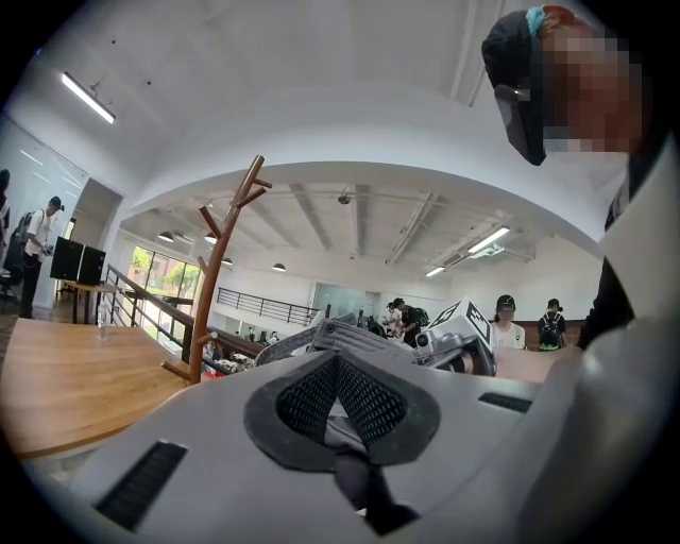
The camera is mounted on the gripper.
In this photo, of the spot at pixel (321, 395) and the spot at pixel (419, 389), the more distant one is the spot at pixel (321, 395).
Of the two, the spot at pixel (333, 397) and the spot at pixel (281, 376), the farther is the spot at pixel (333, 397).
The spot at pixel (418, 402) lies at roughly 47 mm from the camera.
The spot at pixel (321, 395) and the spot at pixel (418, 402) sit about 57 mm from each other.
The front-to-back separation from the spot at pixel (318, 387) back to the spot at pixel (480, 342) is 73 mm.
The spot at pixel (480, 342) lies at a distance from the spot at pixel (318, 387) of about 201 mm.
